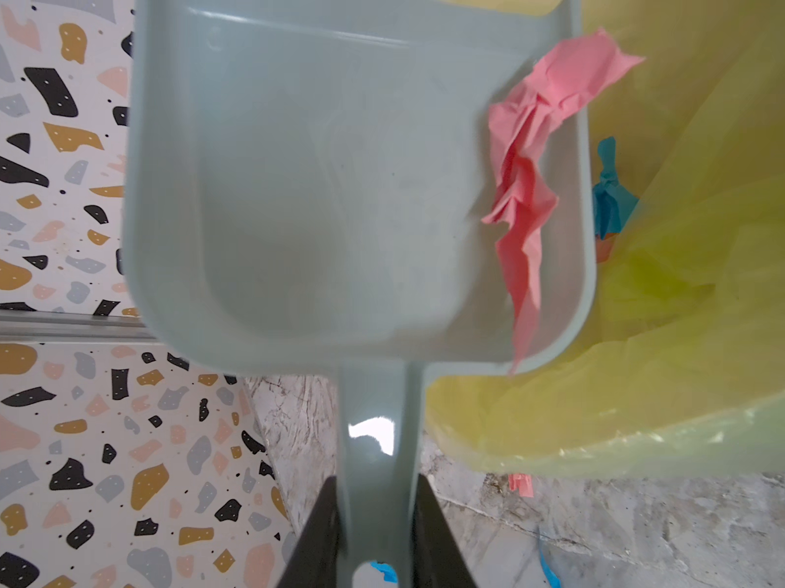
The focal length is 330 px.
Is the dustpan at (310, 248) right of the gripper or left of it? left
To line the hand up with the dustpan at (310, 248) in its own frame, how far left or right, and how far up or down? 1.8 centimetres left, 5.7 centimetres up
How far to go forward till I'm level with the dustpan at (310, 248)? about 4.0 centimetres
